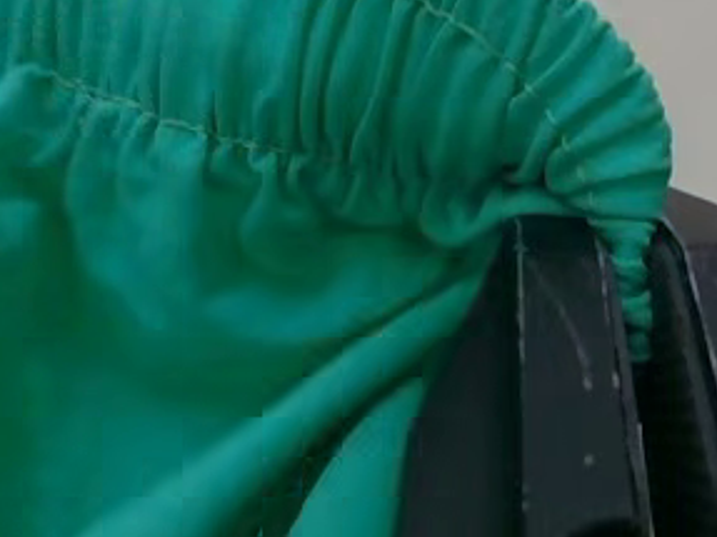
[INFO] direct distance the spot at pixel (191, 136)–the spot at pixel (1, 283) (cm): 2.4
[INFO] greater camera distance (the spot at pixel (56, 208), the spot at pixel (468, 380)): spot at pixel (56, 208)
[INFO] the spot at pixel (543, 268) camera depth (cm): 7.2
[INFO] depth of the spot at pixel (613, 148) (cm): 7.8
